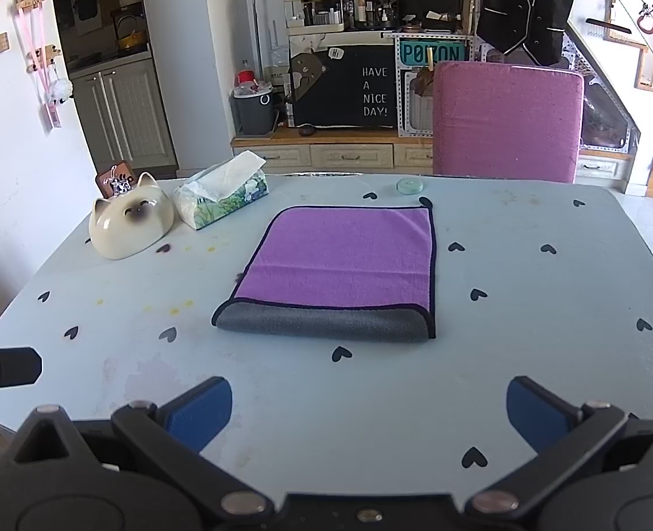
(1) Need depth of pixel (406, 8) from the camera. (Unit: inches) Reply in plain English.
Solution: The depth at pixel (406, 8) is 85 in.
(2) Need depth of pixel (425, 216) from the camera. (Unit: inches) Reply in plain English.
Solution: The depth at pixel (425, 216) is 29 in.
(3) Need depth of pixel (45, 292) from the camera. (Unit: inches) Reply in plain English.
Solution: The depth at pixel (45, 292) is 28 in.
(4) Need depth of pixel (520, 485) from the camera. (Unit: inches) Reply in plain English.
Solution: The depth at pixel (520, 485) is 2 in.
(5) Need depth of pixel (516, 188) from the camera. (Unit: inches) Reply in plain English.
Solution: The depth at pixel (516, 188) is 31 in.
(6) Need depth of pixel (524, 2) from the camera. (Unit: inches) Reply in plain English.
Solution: The depth at pixel (524, 2) is 63 in.
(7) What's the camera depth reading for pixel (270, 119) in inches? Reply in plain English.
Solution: The distance between the camera and pixel (270, 119) comes out to 98 in.
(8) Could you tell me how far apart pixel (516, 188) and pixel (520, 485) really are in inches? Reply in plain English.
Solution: distance from pixel (516, 188) to pixel (520, 485) is roughly 33 in
